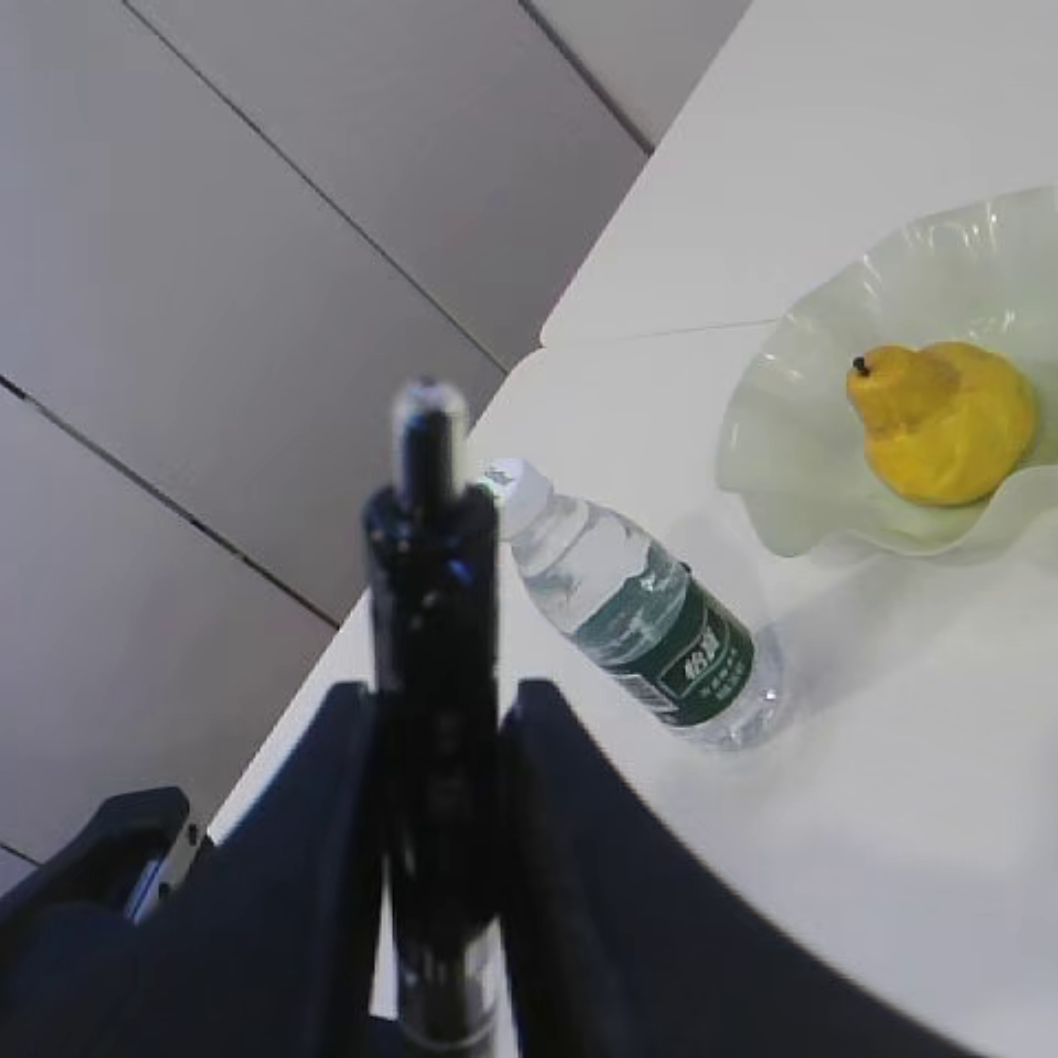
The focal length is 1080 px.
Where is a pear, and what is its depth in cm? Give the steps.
Pixel: (937, 419)
Endpoints: (939, 345), (950, 508)
Apparent span = sqrt((950 - 939)**2 + (508 - 345)**2) = 163 px
Actual span ~ 7.3 cm
Distance from the camera = focal length * actual span / apparent span = 1080 * 7.3 / 163 = 48.4 cm
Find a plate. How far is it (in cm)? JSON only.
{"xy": [772, 474], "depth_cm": 55.6}
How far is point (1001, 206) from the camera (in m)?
0.539
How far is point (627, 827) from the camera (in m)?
0.087
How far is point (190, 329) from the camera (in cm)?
112.3
